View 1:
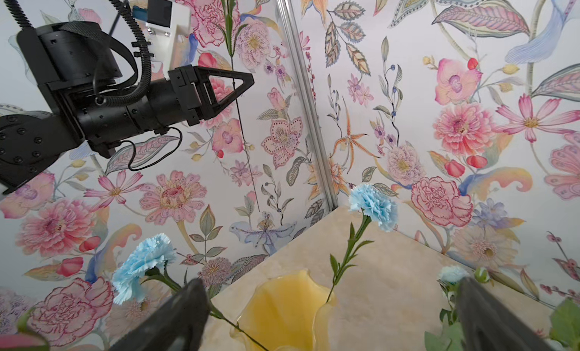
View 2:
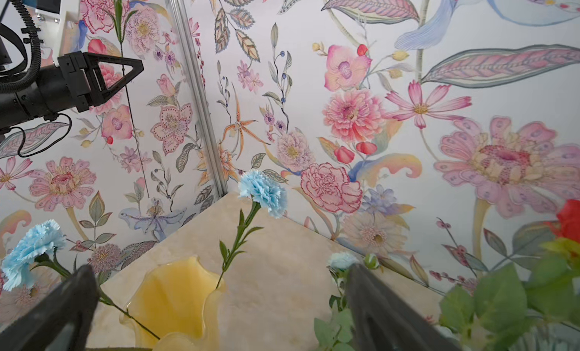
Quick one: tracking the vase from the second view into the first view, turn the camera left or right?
right
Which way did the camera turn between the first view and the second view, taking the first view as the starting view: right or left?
right
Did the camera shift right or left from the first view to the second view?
right
